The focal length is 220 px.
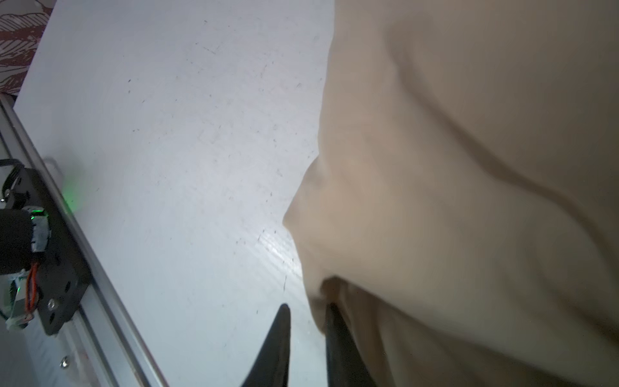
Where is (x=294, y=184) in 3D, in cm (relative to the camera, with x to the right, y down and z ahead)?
(-0.9, -0.4, 13.7)

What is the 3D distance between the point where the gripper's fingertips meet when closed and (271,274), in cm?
4.8

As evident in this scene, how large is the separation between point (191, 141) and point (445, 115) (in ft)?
0.583

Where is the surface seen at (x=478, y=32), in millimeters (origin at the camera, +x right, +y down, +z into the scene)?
(82, -71, 104)

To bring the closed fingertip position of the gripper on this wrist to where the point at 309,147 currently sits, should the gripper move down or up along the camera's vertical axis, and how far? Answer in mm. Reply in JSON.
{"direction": "up", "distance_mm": 76}

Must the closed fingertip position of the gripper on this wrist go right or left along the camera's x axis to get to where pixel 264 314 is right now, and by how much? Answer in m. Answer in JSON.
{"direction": "left", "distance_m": 0.026}

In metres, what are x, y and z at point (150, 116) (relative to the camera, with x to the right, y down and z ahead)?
(-0.148, -0.065, 0.203)

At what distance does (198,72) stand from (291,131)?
0.109 metres

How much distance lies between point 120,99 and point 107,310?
0.194 metres

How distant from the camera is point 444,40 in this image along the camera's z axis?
10.8 cm

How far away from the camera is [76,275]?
20.4cm

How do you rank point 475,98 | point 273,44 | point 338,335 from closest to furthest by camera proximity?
point 338,335 < point 475,98 < point 273,44

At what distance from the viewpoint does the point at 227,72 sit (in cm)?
17.0

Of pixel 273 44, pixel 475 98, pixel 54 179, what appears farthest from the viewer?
pixel 54 179

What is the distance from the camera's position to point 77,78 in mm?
269

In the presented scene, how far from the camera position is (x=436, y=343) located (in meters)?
0.098

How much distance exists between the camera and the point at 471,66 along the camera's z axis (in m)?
0.104

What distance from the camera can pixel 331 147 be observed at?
0.125 metres

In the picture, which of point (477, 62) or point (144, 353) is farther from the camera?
point (144, 353)

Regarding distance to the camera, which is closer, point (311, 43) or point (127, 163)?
point (311, 43)

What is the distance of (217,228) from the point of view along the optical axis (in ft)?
0.516

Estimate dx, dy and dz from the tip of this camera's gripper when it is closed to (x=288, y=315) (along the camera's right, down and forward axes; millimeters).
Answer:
(-7, -4, -8)

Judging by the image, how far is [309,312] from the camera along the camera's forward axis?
125 millimetres

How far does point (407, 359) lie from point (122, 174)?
26.7 cm

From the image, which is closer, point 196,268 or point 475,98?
point 475,98

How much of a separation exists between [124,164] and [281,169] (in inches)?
6.92

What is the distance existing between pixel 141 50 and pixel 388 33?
243 millimetres
